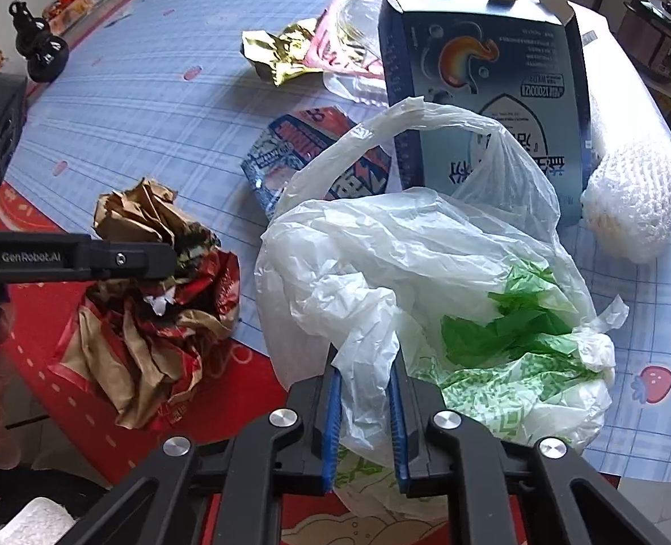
What depth would a depth sensor at the camera report for the surface at 428,25 in meters? The surface at 428,25 sits about 0.153 m away.
Depth reading at the surface at 533,345 in meters? I'd estimate 0.133 m.
What distance is the surface at 209,50 from the camera at in meters? I'd say 0.366 m.
How far away does the surface at 529,146 sit from the point where this was shot in meters? It's about 0.177 m away.
Depth of the surface at 499,284 from the viewer in meters? Close to 0.130 m.
Estimate the distance from the camera to the surface at 538,92. Measure in meters. I'd estimate 0.165 m.
Range to the surface at 555,16 in meters? Estimated at 0.149 m.
how far is the surface at 499,284 from the surface at 533,345 in real life
Measure in meters. ~0.034 m
